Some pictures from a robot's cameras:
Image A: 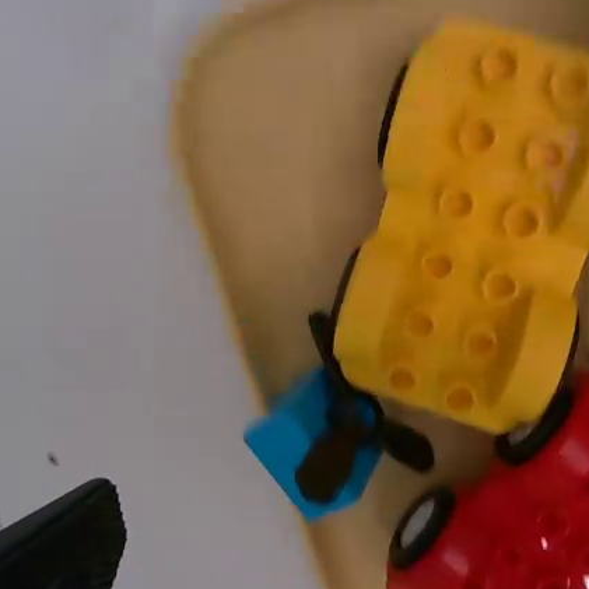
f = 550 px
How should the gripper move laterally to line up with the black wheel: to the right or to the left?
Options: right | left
right
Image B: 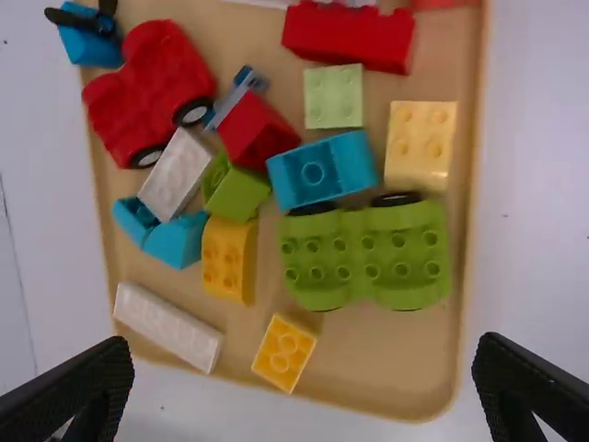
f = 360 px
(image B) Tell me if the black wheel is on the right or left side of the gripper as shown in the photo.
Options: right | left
left
